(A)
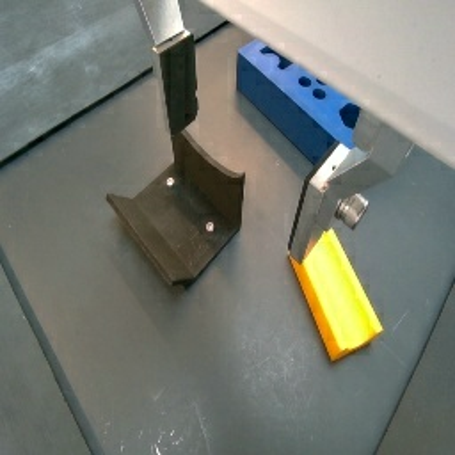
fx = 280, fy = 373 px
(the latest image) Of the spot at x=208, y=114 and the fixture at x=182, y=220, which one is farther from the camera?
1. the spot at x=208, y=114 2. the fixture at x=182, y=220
1
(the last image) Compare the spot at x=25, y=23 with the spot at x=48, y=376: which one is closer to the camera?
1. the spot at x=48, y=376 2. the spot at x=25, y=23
1
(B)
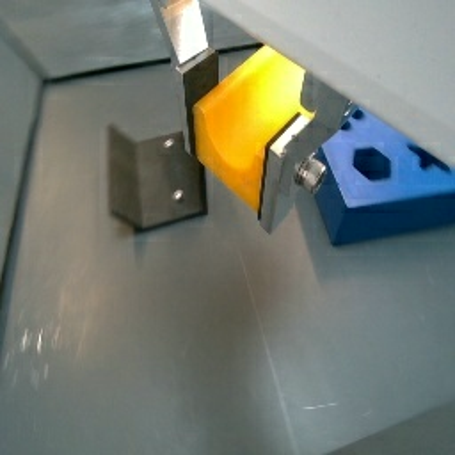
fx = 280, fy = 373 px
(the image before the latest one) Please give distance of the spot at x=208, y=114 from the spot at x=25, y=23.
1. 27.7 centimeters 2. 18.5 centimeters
1
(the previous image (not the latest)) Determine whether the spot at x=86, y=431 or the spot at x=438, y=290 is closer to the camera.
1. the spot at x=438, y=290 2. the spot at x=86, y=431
2
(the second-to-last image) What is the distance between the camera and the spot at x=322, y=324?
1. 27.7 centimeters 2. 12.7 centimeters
1
